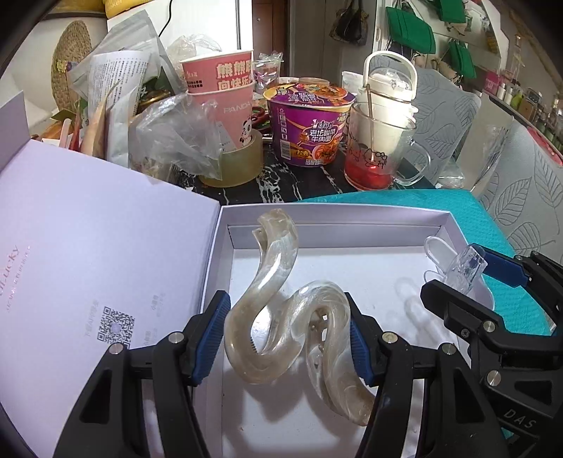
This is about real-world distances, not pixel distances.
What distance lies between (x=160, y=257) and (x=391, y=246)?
0.20 meters

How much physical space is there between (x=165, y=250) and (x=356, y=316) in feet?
0.35

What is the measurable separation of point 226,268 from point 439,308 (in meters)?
0.15

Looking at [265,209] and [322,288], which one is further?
[265,209]

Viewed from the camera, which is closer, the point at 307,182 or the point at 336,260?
the point at 336,260

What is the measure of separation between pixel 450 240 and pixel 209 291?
8.27 inches

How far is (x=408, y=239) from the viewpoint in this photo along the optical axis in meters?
0.19

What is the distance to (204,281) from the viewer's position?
0.12m

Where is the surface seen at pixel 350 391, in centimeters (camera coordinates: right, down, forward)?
(2.9, 6.3, 7.0)

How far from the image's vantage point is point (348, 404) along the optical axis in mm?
67

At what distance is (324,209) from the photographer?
161mm

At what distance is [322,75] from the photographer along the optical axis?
208.5 cm

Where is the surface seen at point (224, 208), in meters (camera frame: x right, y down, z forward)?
(-0.042, -0.023, 0.157)

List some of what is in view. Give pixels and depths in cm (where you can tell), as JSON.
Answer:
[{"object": "open white box", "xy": [334, 218], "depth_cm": 16.8}, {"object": "box lid", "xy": [88, 264]}, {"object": "glass mug", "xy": [377, 148]}, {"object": "clear clip", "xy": [457, 268]}, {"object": "purple noodle bowl", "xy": [306, 130], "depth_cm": 24.7}, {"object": "tape roll", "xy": [239, 166], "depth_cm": 25.7}]

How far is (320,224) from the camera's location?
0.563 feet

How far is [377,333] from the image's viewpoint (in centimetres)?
7.4

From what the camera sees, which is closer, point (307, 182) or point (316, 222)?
point (316, 222)

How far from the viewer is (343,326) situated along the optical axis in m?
0.08
